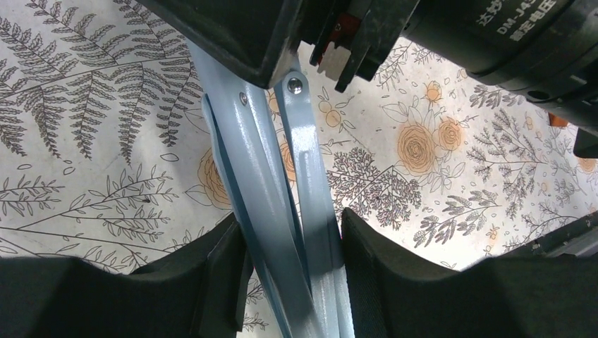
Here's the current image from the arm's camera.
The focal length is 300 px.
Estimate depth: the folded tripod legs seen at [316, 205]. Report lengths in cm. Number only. 11.5
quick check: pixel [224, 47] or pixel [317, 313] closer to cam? pixel [224, 47]
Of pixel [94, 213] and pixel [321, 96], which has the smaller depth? pixel [94, 213]
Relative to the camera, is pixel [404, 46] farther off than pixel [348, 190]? Yes.
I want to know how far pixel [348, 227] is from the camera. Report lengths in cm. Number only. 11.9
